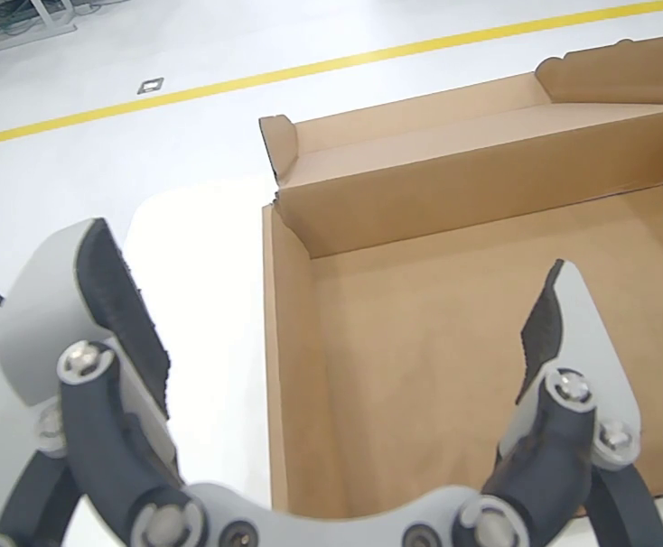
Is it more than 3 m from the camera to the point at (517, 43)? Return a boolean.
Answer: false
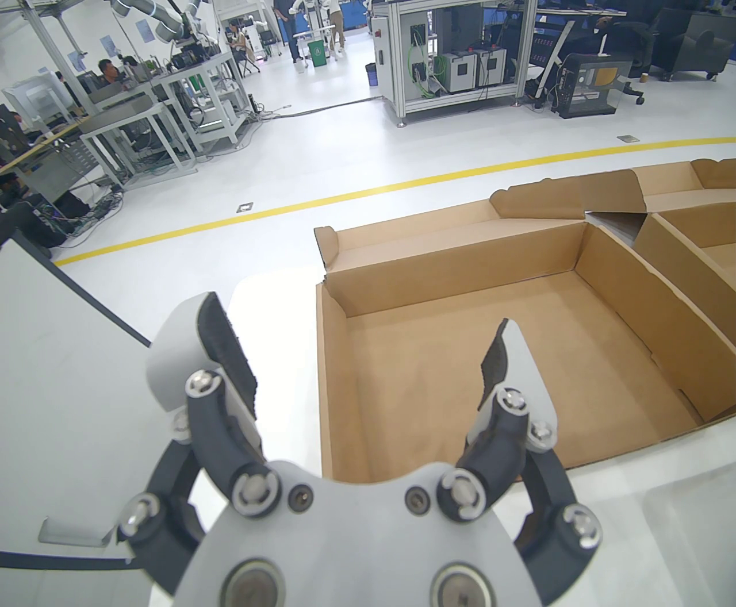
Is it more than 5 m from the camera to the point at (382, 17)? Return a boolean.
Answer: false
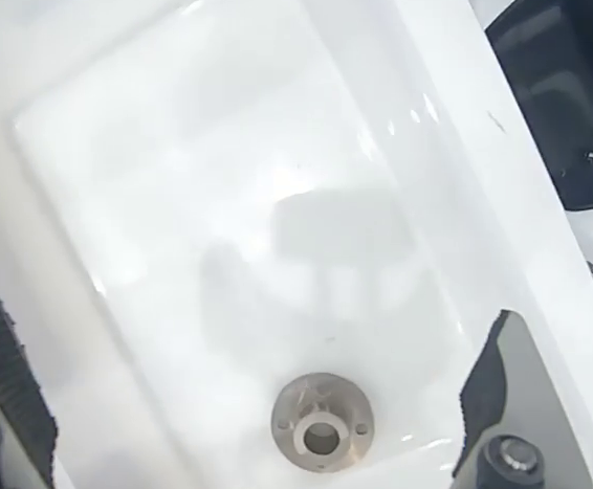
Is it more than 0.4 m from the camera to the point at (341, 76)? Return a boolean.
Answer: false
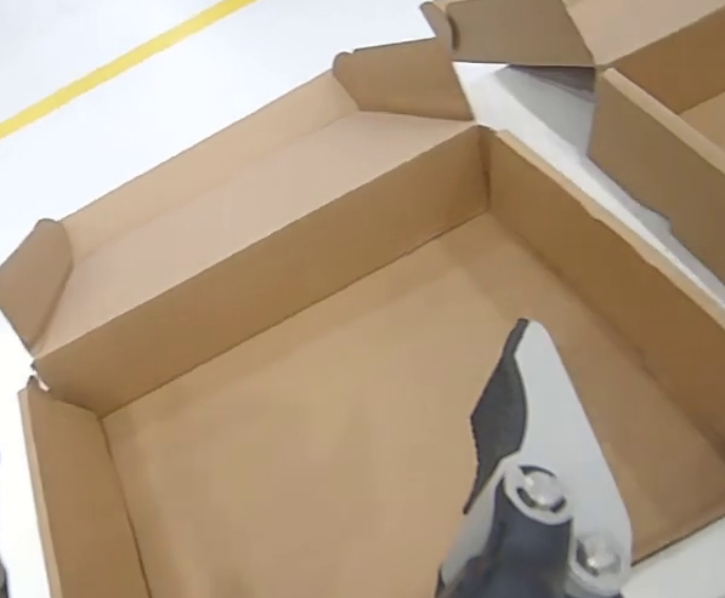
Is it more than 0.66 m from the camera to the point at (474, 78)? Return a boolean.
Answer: false
